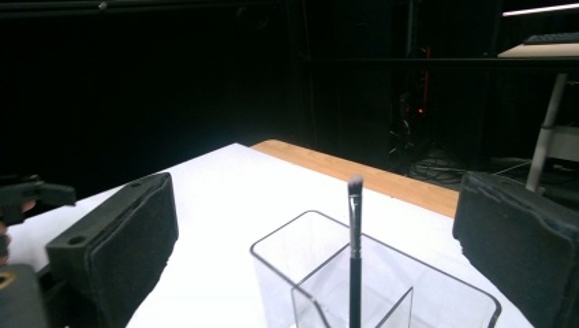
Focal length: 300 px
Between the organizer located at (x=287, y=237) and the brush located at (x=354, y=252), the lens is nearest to the brush.
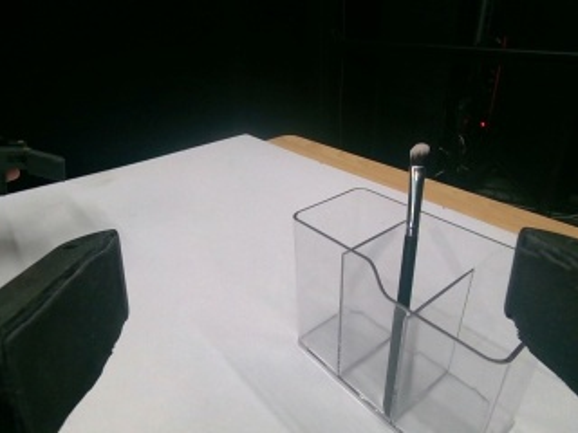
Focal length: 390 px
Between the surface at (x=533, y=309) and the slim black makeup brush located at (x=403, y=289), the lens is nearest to the surface at (x=533, y=309).
